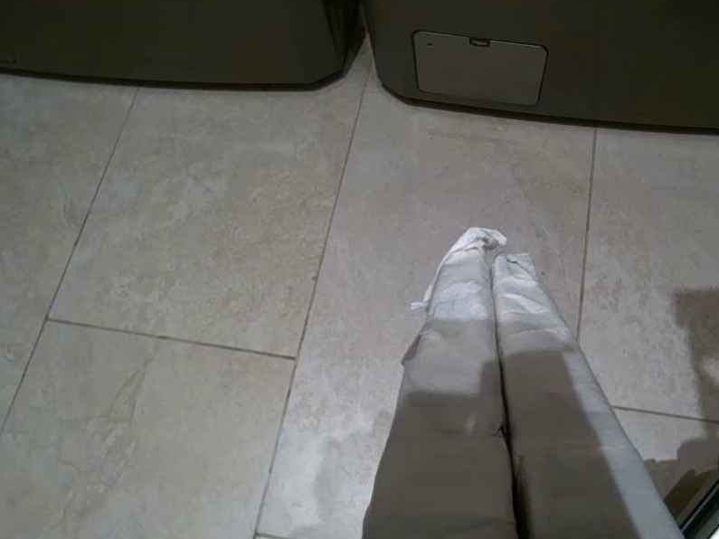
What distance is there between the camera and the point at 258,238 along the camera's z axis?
80.8 centimetres

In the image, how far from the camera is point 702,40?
622 millimetres

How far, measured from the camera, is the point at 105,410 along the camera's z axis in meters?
0.748

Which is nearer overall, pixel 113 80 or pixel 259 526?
pixel 259 526

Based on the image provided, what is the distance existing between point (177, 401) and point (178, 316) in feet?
0.363

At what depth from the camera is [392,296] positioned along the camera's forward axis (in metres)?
0.753

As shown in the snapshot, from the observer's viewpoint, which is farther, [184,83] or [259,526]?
[184,83]

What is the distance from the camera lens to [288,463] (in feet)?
2.261

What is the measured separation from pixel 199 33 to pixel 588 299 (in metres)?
0.603

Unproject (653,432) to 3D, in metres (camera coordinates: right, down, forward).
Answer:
(0.346, 0.192, 0.641)

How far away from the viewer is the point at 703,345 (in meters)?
0.669

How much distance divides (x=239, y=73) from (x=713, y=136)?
0.673 meters

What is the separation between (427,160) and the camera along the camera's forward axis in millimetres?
824

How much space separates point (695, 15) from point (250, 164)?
58.5cm

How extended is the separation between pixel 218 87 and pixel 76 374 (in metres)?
0.450

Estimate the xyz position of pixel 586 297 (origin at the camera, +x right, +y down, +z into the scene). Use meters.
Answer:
(0.290, 0.036, 0.716)

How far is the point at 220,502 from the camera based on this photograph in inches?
26.92

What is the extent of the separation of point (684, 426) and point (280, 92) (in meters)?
0.715

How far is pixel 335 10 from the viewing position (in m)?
0.808

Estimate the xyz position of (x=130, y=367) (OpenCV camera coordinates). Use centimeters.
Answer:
(-28.1, 12.3, 76.3)
